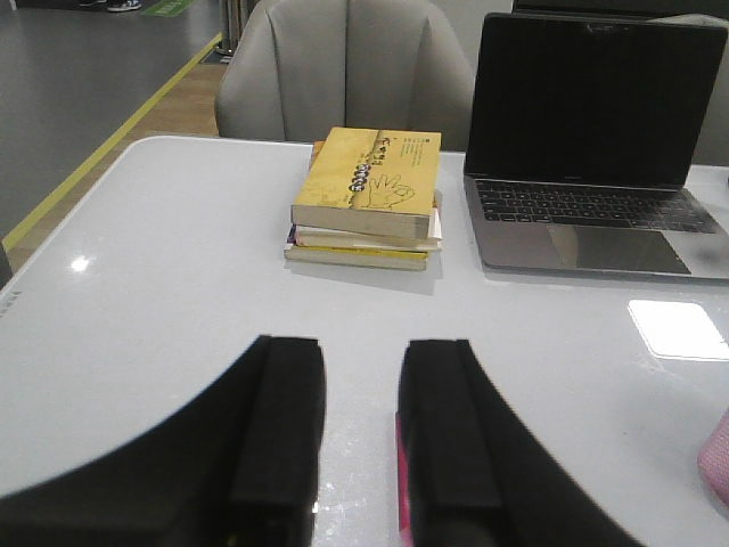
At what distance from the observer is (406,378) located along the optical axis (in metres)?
0.104

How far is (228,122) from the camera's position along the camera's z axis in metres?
0.970

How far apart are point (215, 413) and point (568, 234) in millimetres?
627

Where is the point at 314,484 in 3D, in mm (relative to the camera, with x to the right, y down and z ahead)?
(-7, 35, 83)

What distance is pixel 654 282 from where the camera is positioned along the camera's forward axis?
596mm

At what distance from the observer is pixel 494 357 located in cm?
49.6

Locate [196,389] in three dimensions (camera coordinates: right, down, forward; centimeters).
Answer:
(-13.6, 11.4, 45.2)

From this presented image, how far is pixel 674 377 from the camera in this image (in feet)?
1.597

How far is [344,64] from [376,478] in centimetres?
84.6

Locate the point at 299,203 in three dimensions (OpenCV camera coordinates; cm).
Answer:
(-6.9, -4.6, 57.6)

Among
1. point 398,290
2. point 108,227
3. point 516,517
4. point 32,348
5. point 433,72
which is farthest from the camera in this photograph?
point 433,72

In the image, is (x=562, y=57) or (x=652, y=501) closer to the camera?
(x=652, y=501)

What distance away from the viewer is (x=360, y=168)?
64.1 cm

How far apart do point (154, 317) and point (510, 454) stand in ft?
1.605

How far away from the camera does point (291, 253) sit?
593mm

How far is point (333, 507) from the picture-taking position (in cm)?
37.6

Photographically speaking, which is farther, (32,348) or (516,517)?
(32,348)

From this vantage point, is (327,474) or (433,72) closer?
(327,474)

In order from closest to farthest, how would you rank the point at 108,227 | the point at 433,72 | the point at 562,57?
the point at 108,227 → the point at 562,57 → the point at 433,72

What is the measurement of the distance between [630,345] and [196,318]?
400mm

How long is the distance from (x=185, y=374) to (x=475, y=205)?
1.314ft

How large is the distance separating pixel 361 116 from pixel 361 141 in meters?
0.419

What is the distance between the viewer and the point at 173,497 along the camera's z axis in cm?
5.9
